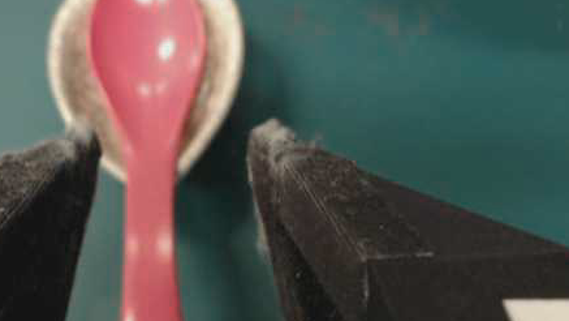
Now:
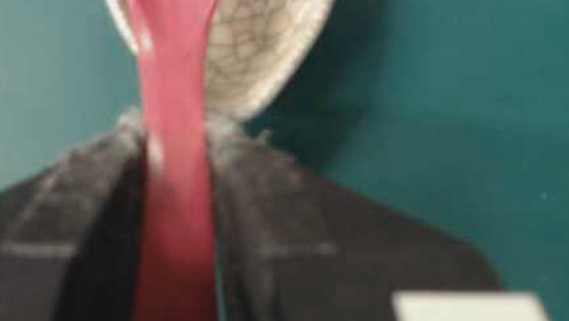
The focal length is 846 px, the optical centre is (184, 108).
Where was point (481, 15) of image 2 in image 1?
[363, 99]
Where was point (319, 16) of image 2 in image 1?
[223, 105]
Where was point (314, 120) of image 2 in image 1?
[229, 192]
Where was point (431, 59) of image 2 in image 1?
[324, 137]
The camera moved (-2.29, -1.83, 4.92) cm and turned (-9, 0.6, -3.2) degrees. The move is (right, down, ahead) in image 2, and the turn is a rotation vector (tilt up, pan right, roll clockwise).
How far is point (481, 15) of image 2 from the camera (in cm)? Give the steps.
In image 1: (363, 99)
Lens distortion: small
Corrected for the turn = (363, 99) rotated by (9, -0.6, 3.2) degrees = (360, -25)
Parallax in x = 360 − 481 = -121 px
Pixels from centre = 360 − 184 = 176 px
Depth = (focal length × move right − pixels from centre × move ahead) / parallax = (846 × (-2.29) − 176 × 4.92) / (-121) = (-1937.34 − 865.92) / (-121) = -2803.26 / (-121) = 23.2 cm
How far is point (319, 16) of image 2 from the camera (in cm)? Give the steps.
In image 1: (223, 105)
Lens distortion: small
Corrected for the turn = (223, 105) rotated by (9, -0.6, 3.2) degrees = (218, -27)
Parallax in x = 218 − 319 = -101 px
Pixels from centre = 218 − 184 = 34 px
Depth = (focal length × move right − pixels from centre × move ahead) / parallax = (846 × (-2.29) − 34 × 4.92) / (-101) = (-1937.34 − 167.28) / (-101) = -2104.62 / (-101) = 20.8 cm
